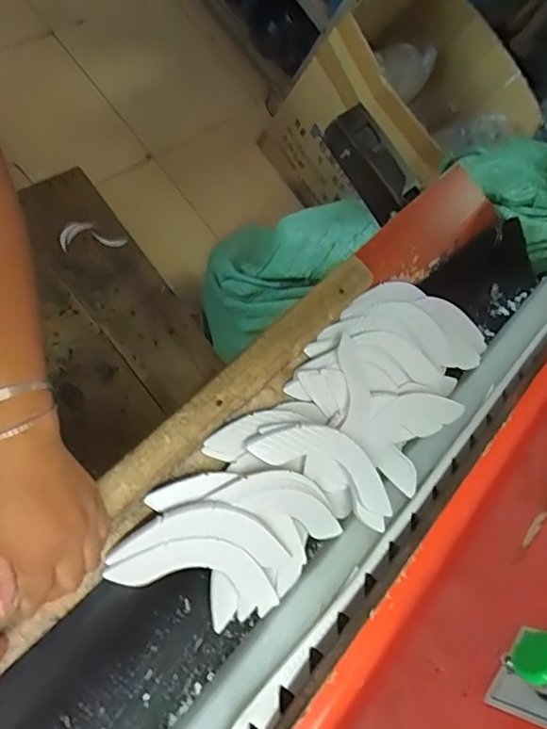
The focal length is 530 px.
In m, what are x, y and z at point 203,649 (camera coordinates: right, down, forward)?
(-0.065, 0.264, 0.489)

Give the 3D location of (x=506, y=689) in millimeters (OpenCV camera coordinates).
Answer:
(151, 211, 342)

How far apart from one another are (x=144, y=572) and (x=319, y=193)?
151.8 cm

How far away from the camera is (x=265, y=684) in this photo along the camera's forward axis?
464 millimetres

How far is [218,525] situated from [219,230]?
4.387 feet

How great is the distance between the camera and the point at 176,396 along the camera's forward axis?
1.436 metres

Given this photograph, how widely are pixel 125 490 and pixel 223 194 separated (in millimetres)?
1410

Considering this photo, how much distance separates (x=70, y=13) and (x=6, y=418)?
159.3cm

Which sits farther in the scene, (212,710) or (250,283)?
(250,283)

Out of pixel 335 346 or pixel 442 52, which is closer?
pixel 335 346

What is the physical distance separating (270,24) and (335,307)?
4.518ft

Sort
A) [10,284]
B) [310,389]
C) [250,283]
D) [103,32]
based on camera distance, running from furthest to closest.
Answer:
[103,32] → [250,283] → [310,389] → [10,284]

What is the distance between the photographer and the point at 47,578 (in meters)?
0.378

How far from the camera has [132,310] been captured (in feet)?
4.685

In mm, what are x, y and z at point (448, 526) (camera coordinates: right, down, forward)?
(184, 171, 554)

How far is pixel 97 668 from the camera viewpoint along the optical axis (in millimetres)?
445

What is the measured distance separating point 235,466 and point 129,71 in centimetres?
147.6

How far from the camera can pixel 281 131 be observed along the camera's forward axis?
1.690 m

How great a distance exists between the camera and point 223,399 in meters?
0.498

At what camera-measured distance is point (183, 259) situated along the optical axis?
66.02 inches

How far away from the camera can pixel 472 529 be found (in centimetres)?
58.8

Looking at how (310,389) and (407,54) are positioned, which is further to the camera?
(407,54)

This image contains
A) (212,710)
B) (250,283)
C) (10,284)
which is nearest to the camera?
(10,284)
